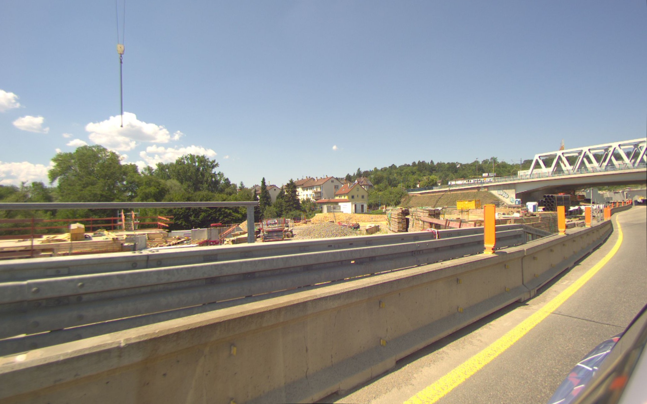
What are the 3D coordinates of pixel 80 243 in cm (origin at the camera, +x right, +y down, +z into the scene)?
(-1480, 269, 2073)

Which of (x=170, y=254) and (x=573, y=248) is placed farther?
(x=170, y=254)

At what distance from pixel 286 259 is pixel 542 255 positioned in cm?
1887

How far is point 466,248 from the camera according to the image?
216 inches

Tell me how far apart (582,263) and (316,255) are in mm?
17313

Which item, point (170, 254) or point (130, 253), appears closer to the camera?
point (130, 253)

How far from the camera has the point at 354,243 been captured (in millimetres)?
25304

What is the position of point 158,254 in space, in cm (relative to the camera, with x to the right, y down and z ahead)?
(-840, 281, 1745)

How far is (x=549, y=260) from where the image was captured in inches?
265

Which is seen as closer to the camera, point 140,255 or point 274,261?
point 140,255

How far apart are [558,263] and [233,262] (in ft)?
64.0

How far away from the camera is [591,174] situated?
7692 centimetres

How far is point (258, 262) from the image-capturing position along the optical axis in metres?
23.3

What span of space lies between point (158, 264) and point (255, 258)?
24.3 feet

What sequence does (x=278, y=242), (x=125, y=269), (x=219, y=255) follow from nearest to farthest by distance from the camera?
(x=125, y=269) < (x=219, y=255) < (x=278, y=242)

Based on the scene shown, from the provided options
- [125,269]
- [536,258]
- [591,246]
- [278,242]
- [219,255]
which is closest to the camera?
[536,258]

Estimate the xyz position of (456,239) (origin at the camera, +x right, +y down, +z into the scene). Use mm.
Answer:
(2149, 627, 5231)

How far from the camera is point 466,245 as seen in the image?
5586mm

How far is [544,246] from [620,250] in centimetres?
746

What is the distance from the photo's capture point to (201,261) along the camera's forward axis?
2282 cm

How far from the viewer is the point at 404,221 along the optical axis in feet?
78.7

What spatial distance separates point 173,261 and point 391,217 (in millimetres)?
15809

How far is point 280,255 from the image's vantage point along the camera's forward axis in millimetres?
24034
